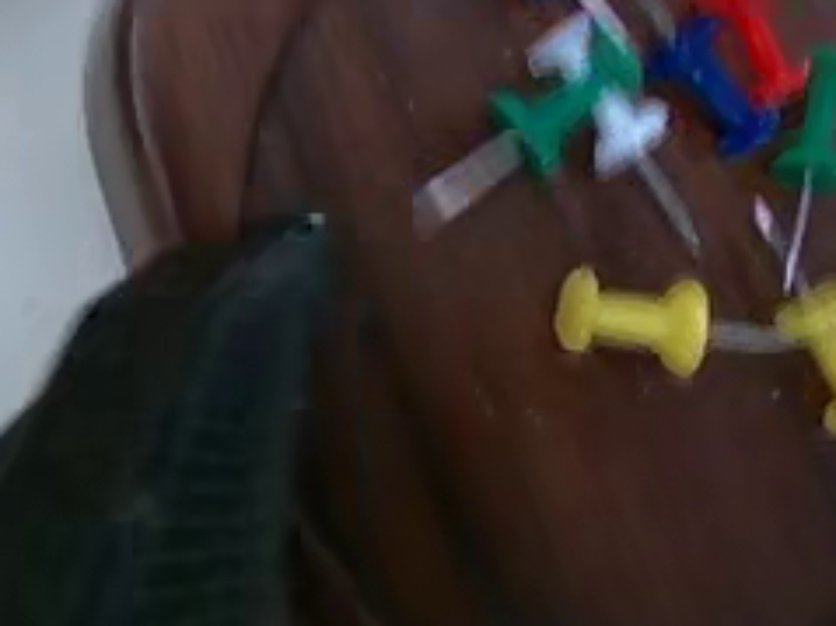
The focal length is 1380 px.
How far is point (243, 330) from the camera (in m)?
0.080
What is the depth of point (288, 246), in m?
0.098
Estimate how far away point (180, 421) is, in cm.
6.9
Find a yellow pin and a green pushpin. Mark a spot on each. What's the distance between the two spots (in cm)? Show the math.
Yellow pin: at (669, 323), depth ≈ 12.5 cm
Green pushpin: at (536, 127), depth ≈ 12.2 cm
Difference in the image plane ≈ 2.1 cm
Depth difference = 12.5 − 12.2 = 0.3 cm
Total distance = √(difference in the image plane² + depth difference²) = √(2.1² + 0.3²) = 2.1 cm
